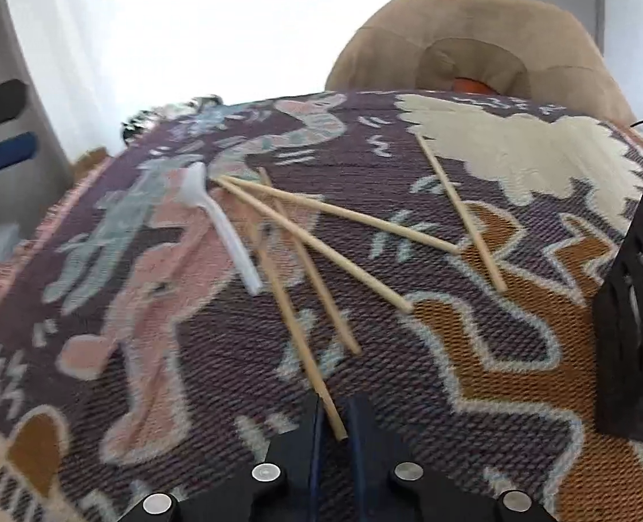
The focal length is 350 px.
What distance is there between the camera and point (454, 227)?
0.19m

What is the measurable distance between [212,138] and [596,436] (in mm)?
421

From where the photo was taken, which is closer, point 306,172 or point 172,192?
point 306,172

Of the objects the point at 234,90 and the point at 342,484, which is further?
the point at 234,90

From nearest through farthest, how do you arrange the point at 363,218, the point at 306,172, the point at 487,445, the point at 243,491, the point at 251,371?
the point at 243,491 → the point at 487,445 → the point at 251,371 → the point at 363,218 → the point at 306,172

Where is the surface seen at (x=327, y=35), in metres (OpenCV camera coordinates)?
(0.018, -1.058, 1.400)

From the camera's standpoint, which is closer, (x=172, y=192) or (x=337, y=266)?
(x=337, y=266)

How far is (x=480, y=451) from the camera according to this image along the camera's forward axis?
99 millimetres

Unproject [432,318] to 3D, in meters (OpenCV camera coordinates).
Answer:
(0.048, 0.024, 0.145)

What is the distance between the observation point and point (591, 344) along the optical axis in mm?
119

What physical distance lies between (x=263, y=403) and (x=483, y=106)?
0.38 meters

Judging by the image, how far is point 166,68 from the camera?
1.66 metres

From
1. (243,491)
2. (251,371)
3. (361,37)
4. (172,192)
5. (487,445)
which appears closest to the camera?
(243,491)

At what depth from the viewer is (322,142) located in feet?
1.00

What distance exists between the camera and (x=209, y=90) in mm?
1731

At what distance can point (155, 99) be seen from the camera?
182.4cm

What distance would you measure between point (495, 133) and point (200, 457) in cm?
33.1

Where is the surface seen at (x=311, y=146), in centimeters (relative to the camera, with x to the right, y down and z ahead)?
(-0.9, -10.2, 30.2)

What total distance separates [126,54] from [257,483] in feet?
7.65

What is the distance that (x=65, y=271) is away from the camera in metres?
0.24

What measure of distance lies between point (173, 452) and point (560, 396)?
0.15m

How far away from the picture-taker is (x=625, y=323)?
0.311 ft

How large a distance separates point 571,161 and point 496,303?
0.19 meters
